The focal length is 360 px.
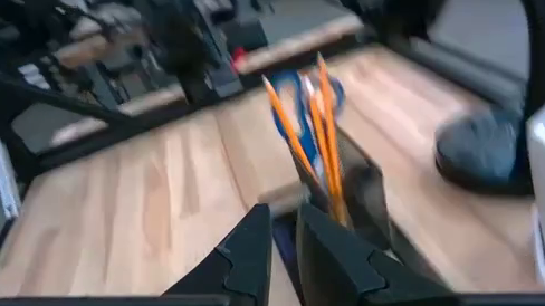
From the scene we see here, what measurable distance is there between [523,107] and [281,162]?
0.931 ft

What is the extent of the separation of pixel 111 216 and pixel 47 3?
5.137 ft

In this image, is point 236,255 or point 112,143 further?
point 112,143

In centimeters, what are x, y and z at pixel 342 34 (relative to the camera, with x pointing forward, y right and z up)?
(78.5, 14.8, 25.4)

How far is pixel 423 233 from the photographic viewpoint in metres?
0.363

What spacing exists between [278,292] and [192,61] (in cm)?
46.1

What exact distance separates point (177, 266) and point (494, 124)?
15.48 inches

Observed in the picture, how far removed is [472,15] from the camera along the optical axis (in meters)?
2.633

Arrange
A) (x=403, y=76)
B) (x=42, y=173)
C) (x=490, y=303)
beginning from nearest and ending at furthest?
1. (x=490, y=303)
2. (x=403, y=76)
3. (x=42, y=173)

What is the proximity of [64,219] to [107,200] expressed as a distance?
0.239 feet

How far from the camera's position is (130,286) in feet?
1.332

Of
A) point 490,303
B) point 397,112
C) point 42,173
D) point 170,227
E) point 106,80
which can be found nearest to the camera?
point 490,303

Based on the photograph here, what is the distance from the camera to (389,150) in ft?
1.565

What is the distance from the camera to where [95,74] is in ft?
5.205

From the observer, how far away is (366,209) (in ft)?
1.042

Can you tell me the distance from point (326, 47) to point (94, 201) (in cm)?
52.5

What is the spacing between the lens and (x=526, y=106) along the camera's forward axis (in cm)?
32.4

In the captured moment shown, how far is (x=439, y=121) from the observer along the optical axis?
1.622 feet

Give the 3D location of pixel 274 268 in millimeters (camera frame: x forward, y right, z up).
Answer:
(375, 1, -120)

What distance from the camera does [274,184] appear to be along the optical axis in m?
0.482

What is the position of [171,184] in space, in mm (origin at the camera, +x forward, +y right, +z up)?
(544, -154, -48)

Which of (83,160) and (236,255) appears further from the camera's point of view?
(83,160)

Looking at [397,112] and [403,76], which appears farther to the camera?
[403,76]
